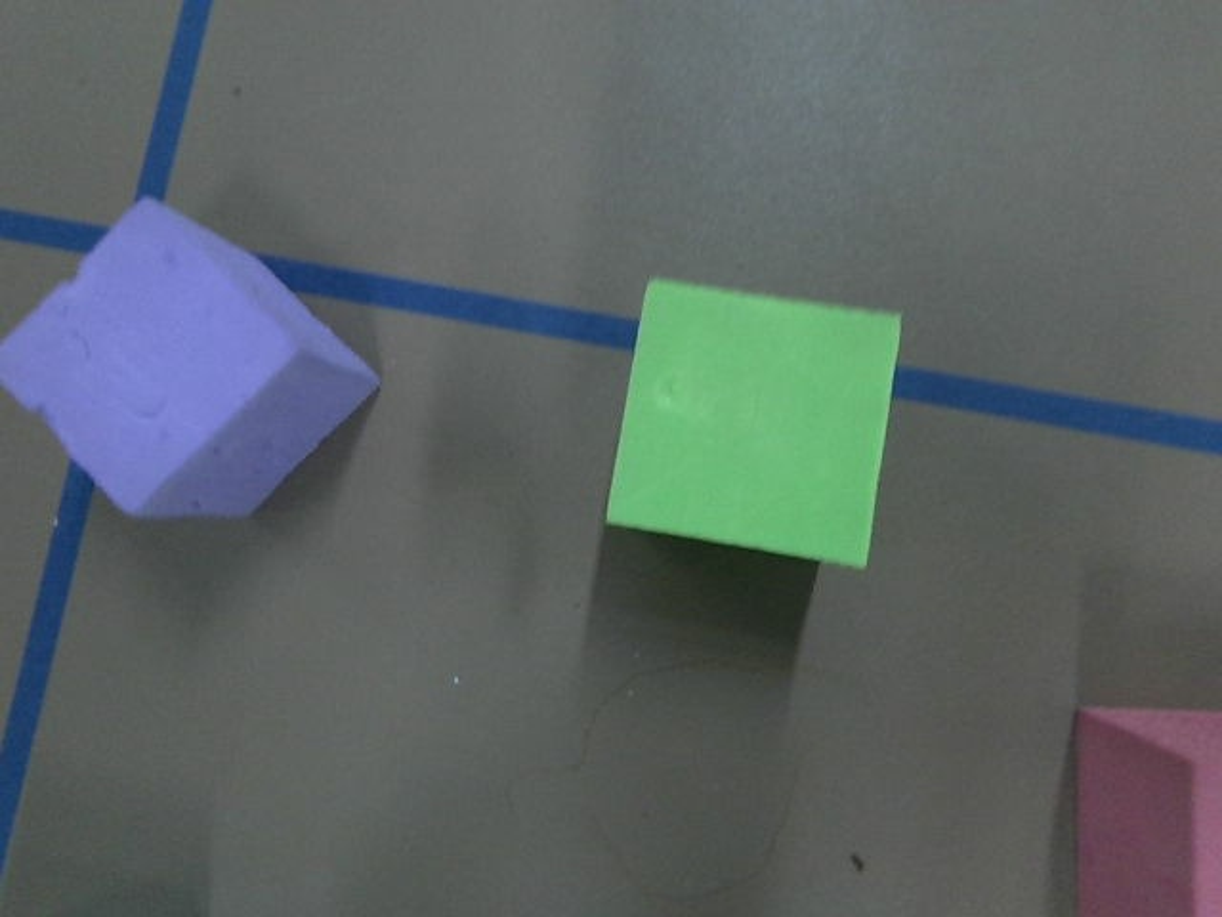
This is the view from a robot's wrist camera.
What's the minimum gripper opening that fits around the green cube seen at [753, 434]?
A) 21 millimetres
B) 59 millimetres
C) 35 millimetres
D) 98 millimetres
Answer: B
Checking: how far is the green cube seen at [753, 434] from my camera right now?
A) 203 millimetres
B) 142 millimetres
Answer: A
